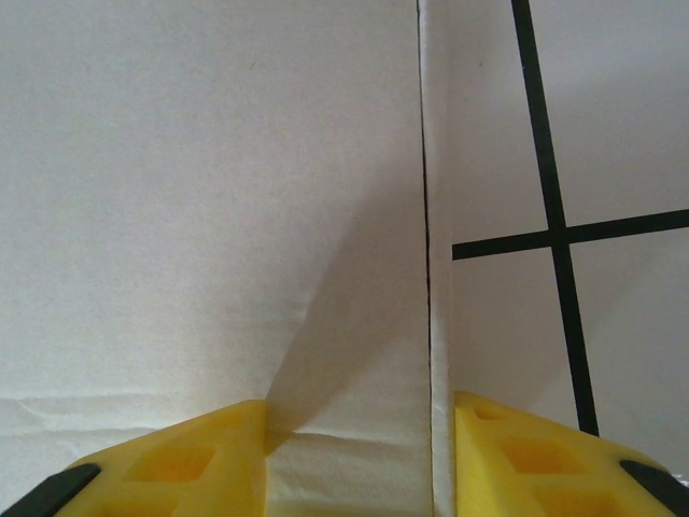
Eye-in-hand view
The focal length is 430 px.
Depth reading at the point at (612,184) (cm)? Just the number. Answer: 9.8
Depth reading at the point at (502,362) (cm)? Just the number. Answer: 10.4
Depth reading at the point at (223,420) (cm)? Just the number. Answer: 8.0
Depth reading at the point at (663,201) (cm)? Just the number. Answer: 9.5
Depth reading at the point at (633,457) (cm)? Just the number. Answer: 6.4
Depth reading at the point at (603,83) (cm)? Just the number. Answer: 9.8
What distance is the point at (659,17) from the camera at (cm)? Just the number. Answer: 9.5
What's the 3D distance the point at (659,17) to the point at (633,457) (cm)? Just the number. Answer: 9.4
